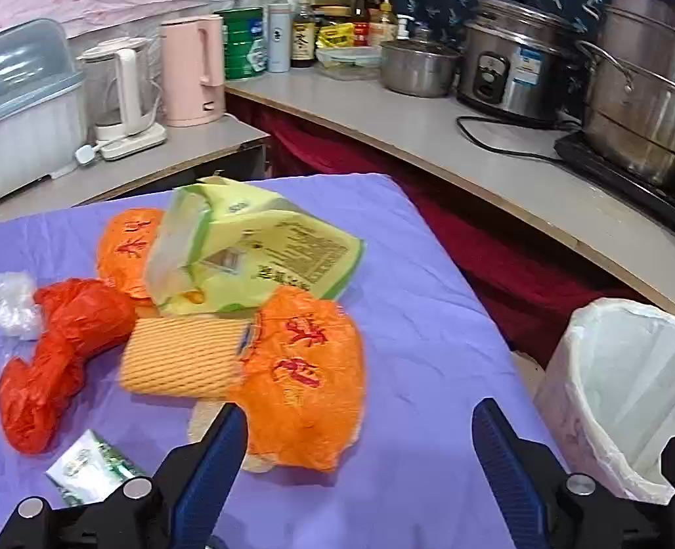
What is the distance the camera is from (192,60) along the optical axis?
713mm

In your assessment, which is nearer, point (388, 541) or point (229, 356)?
point (388, 541)

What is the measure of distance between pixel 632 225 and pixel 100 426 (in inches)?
26.54

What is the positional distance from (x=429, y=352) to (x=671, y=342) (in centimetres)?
30.8

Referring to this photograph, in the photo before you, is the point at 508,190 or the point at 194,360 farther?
the point at 508,190

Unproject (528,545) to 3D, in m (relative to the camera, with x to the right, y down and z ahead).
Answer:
(0.040, 0.057, 0.064)

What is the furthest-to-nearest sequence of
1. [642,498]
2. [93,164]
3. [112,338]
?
[93,164] > [112,338] > [642,498]

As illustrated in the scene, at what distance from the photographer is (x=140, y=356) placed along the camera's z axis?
10.60 inches

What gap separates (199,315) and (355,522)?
19.2cm

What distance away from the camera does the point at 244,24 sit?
0.82 m

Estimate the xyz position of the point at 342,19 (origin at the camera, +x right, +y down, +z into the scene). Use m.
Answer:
(0.005, -0.728, 0.988)

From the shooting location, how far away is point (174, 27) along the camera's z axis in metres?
0.67

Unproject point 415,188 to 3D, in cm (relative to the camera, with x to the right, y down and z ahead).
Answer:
(13.2, -14.6, 66.7)

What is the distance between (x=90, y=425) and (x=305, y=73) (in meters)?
0.95

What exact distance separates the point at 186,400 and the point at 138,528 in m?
0.24

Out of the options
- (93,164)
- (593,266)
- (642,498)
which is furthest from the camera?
(93,164)

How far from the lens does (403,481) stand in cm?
24.4

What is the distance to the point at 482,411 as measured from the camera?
0.10 meters

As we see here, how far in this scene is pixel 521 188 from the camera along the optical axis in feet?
1.67

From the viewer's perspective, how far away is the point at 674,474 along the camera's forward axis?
0.307 ft

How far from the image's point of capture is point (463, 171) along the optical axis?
0.54m

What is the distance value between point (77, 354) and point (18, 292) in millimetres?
124
